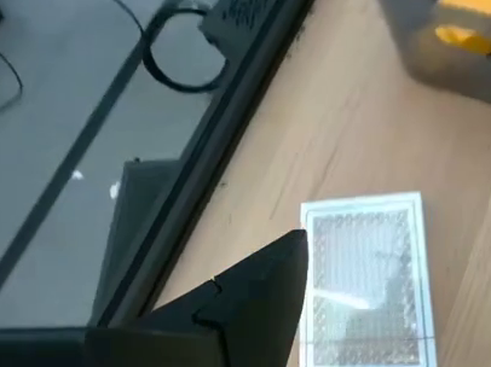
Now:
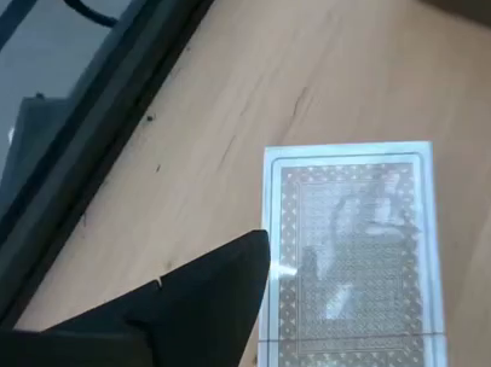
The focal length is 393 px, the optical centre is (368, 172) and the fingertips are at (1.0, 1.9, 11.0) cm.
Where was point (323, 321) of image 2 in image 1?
[344, 327]
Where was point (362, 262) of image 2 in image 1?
[372, 284]
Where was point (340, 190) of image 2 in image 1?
[355, 232]
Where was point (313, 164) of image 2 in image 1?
[336, 213]
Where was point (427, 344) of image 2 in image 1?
[421, 346]
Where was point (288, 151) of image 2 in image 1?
[317, 205]
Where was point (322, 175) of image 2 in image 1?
[342, 221]
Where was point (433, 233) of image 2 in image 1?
[424, 260]
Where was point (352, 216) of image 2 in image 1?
[363, 251]
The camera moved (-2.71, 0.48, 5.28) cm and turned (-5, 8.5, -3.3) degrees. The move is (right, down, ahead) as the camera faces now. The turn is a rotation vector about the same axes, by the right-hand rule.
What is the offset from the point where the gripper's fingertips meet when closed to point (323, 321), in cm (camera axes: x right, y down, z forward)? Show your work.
Same point in image 1: (344, 327)
Lens distortion: small
With the camera's turn undone = (344, 327) rotated by (5, -8.5, 3.3) degrees = (278, 288)
Disparity in x = 278 - 323 = -45 px
Pixels from centre = 278 - 368 = -90 px
Depth = (focal length * move right - pixels from centre * move ahead) / disparity = (393 * (-2.71) - (-90) * 5.28) / (-45) = (-1065.03 - (-475.2)) / (-45) = -589.83 / (-45) = 13.1 cm
Right of the camera = (x - centre x) * depth / focal length = (323 - 368) * 13.1 / 393 = -1.5 cm
Down from the camera = (y - centre y) * depth / focal length = (321 - 172) * 13.1 / 393 = 5.0 cm
Offset = (right, down, depth) - fingertips = (-1.5, 5.0, 13.1) - (1.0, 1.9, 11.0) = (-2.5, 3.1, 2.1) cm
If I closed now, would that point be between the fingertips? no
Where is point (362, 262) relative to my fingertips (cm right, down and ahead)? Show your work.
Same point in image 1: (372, 284)
Lens distortion: small
With the camera's turn undone = (372, 284) rotated by (5, -8.5, 3.3) degrees = (308, 247)
Disparity in x = 308 - 362 = -54 px
Pixels from centre = 308 - 368 = -60 px
Depth = (focal length * move right - pixels from centre * move ahead) / disparity = (393 * (-2.71) - (-60) * 5.28) / (-54) = (-1065.03 - (-316.8)) / (-54) = -748.23 / (-54) = 13.9 cm
Right of the camera = (x - centre x) * depth / focal length = (362 - 368) * 13.9 / 393 = -0.2 cm
Down from the camera = (y - centre y) * depth / focal length = (262 - 172) * 13.9 / 393 = 3.2 cm
Offset = (right, down, depth) - fingertips = (-0.2, 3.2, 13.9) - (1.0, 1.9, 11.0) = (-1.2, 1.3, 2.9) cm
If I closed now, would that point be between the fingertips? no
